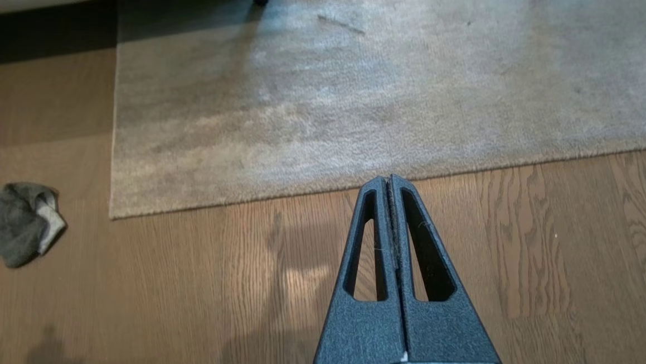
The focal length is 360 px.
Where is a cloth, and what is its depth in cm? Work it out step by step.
Pixel: (33, 224)
Edge pixels: (33, 183), (33, 258)
Size in the image = 258 - 183 = 75 px
Real size ≈ 15.3 cm
Depth = focal length * real size / size in the image = 360 * 15.3 / 75 = 73.4 cm
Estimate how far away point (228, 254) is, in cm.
69.7
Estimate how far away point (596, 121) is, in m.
0.688
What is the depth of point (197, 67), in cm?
77.9
